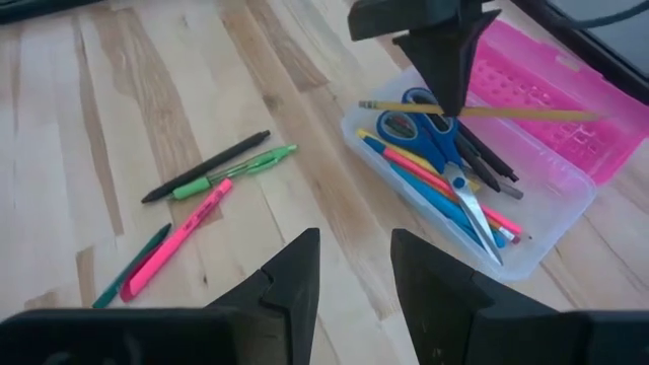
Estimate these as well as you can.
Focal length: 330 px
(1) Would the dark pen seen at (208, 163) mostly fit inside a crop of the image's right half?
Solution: No.
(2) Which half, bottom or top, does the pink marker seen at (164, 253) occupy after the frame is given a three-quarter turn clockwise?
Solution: Bottom.
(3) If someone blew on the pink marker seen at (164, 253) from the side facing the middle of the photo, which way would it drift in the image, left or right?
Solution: Left.
